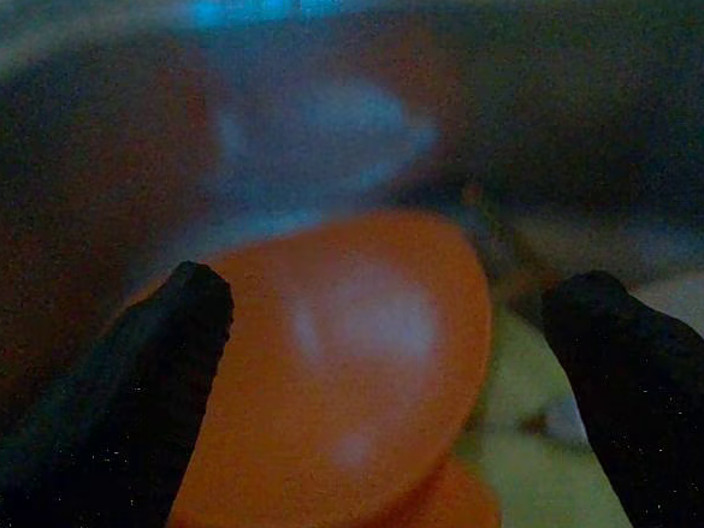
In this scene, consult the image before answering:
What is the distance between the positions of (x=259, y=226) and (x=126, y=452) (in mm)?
307

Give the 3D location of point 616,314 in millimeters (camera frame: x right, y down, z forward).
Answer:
(43, 8, 78)

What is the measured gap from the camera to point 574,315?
8.9 cm

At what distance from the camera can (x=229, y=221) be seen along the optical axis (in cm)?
35.3

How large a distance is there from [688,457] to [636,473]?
12 mm

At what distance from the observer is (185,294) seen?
85mm

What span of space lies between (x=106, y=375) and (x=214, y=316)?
1.05 inches

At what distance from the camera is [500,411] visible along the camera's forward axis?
9.83 inches

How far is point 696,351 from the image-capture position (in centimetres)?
6.8

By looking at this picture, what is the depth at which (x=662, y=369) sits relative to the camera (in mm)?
67

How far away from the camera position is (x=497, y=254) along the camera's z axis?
325 mm

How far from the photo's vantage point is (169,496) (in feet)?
0.241

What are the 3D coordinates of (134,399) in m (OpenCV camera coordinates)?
(-0.029, 0.018, 0.065)

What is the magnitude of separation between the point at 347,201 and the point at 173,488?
0.284 meters

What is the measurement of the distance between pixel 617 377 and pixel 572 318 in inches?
0.61

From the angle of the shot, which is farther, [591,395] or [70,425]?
[591,395]

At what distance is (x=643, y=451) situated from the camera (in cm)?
7.0

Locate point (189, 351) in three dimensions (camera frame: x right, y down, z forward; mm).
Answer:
(-27, 14, 80)
